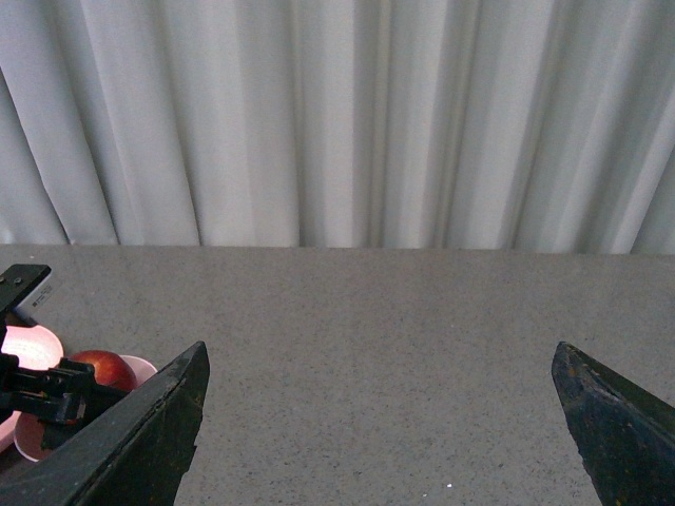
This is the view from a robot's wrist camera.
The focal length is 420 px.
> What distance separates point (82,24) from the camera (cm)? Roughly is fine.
Roughly 57 centimetres.
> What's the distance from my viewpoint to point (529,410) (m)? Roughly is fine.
Close to 0.44 metres.
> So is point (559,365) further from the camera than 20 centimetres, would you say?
Nope
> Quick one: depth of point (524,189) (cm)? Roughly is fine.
The depth is 72 centimetres.
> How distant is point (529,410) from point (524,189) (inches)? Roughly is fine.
It's about 16 inches.
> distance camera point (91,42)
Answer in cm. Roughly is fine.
It's 55 centimetres away.
